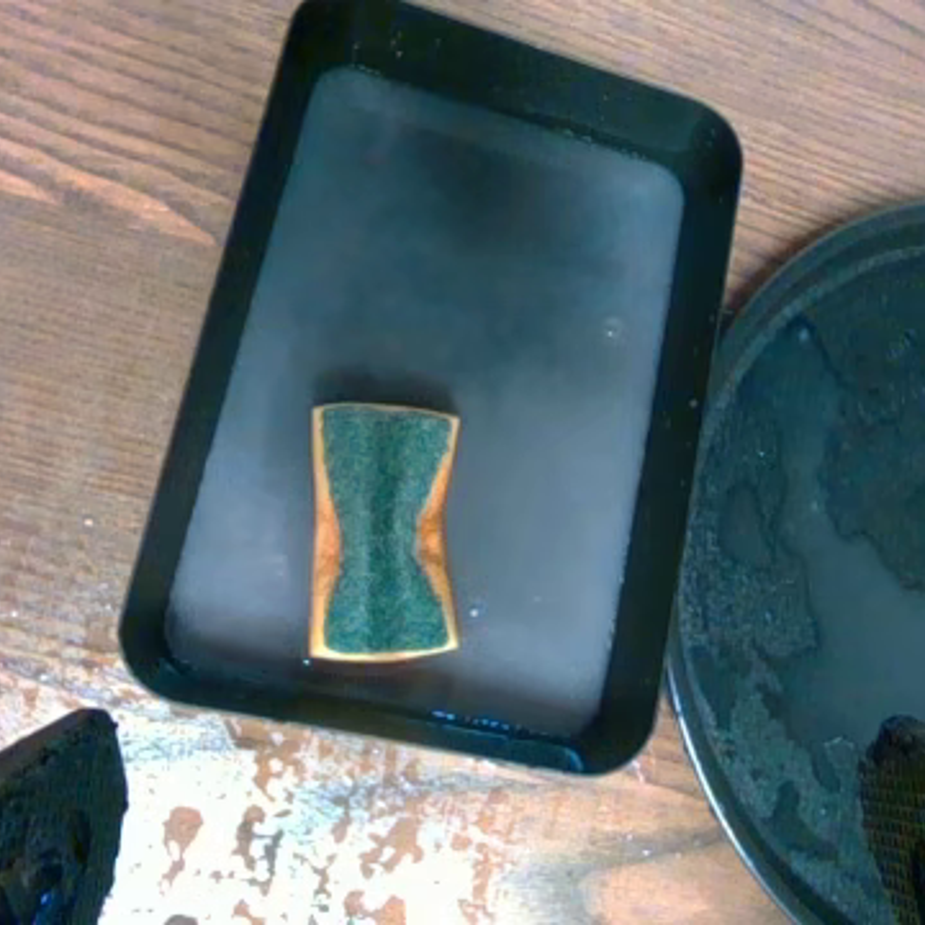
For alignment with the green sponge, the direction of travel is left.
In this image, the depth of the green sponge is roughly 30.2 cm.
